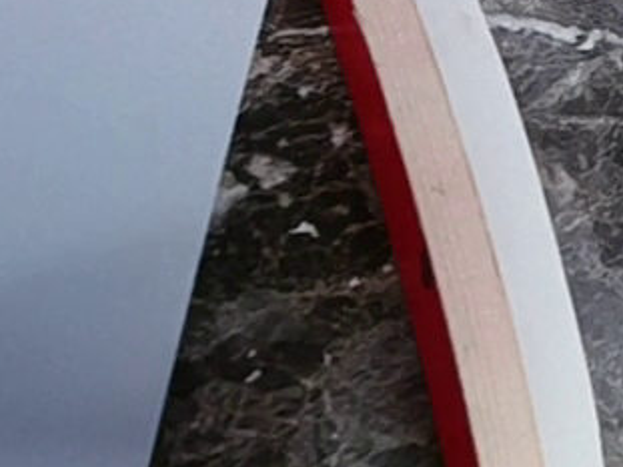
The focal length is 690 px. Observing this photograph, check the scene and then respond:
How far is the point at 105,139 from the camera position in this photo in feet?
0.488

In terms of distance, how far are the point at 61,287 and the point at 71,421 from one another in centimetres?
2.9

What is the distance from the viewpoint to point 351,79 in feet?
0.540

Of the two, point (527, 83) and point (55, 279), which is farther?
point (527, 83)

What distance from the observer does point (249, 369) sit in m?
0.149

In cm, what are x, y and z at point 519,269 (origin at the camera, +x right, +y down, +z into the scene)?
(5.0, 0.8, 16.1)

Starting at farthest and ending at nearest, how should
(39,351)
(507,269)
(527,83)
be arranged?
(527,83)
(507,269)
(39,351)

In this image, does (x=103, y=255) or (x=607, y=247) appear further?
(x=607, y=247)

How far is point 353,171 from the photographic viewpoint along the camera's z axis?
0.164m

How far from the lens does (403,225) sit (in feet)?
0.502

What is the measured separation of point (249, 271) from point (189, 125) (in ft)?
0.117

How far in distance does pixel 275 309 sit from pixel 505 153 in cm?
6.8

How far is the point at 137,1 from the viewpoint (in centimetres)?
15.6

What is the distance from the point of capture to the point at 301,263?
15.7 cm

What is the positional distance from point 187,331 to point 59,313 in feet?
0.093

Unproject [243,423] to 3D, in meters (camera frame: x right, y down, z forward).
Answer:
(-0.015, 0.042, 0.147)

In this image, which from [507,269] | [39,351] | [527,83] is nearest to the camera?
[39,351]

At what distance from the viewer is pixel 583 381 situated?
161 millimetres

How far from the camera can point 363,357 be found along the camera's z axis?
0.156m

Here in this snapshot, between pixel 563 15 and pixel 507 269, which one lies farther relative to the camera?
pixel 563 15

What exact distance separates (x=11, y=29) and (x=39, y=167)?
3.6cm

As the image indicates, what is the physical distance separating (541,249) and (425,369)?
4.1 cm

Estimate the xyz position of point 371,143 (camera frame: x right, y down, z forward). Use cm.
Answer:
(1.4, -2.1, 16.1)
